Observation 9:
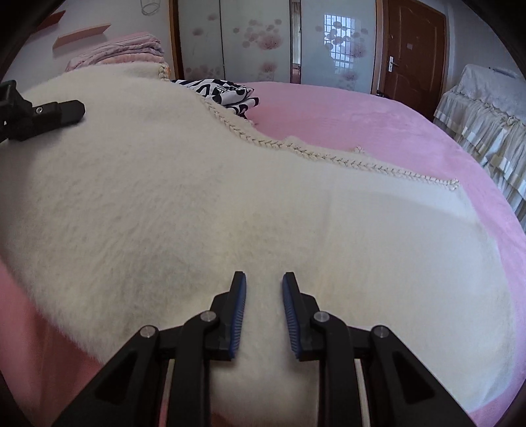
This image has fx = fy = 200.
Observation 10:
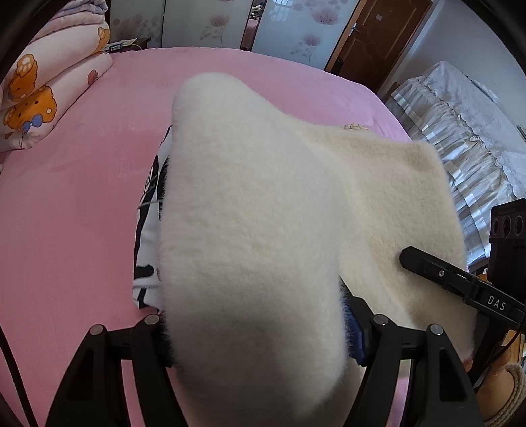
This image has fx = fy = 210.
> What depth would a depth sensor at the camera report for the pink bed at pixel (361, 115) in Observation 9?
The distance from the camera to the pink bed at pixel (361, 115) in Observation 9 is 511mm.
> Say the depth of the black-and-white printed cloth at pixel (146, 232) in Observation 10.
The distance from the camera to the black-and-white printed cloth at pixel (146, 232) in Observation 10 is 227mm.
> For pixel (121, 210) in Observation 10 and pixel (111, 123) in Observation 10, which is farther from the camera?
Between pixel (121, 210) in Observation 10 and pixel (111, 123) in Observation 10, the greater distance from the camera belongs to pixel (111, 123) in Observation 10.
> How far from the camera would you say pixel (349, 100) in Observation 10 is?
Along the camera's viewing axis, pixel (349, 100) in Observation 10 is 844mm out.
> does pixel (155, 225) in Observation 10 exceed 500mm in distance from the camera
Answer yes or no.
No
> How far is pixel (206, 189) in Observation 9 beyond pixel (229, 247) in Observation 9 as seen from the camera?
Depth-wise, pixel (206, 189) in Observation 9 exceeds pixel (229, 247) in Observation 9 by 24mm.
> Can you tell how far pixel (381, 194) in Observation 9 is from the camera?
From the lens, pixel (381, 194) in Observation 9 is about 190mm away.
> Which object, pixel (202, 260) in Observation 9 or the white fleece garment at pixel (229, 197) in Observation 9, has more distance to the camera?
In terms of distance to the camera, between pixel (202, 260) in Observation 9 and the white fleece garment at pixel (229, 197) in Observation 9 the larger belongs to the white fleece garment at pixel (229, 197) in Observation 9.
